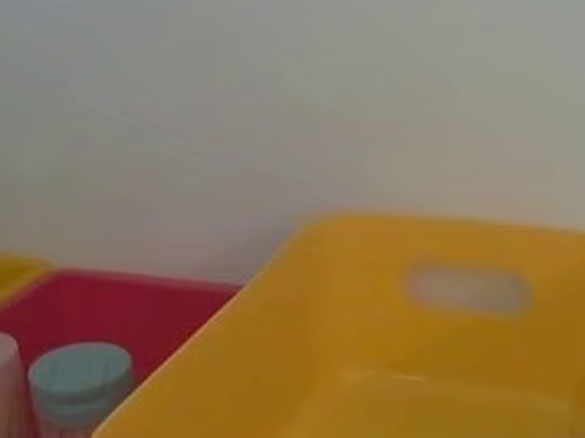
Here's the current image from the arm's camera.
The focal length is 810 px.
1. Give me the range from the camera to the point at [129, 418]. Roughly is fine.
12 inches
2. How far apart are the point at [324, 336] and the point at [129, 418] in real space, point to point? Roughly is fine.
9 inches
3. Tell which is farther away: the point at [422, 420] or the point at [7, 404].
the point at [422, 420]
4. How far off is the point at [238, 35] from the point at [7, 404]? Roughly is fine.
10 inches
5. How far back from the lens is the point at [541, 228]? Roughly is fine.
19 inches
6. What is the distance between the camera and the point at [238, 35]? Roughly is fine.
21 inches
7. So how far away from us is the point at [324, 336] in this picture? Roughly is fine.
20 inches
